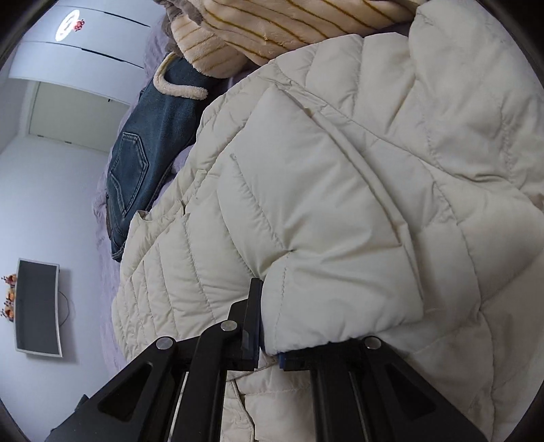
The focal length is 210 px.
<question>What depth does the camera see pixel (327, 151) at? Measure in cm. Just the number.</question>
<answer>8.6</answer>
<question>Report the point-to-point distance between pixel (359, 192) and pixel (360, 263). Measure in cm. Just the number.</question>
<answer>2.8</answer>
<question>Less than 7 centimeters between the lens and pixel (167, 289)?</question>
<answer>no</answer>
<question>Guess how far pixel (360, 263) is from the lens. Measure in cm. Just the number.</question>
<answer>7.5</answer>
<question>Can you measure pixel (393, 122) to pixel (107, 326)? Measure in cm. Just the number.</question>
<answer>90.8</answer>
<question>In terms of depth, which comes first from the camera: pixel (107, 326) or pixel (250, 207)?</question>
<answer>pixel (250, 207)</answer>
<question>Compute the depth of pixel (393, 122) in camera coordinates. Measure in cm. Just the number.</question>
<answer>8.2</answer>
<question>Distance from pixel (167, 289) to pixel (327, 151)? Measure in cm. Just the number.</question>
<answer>16.6</answer>
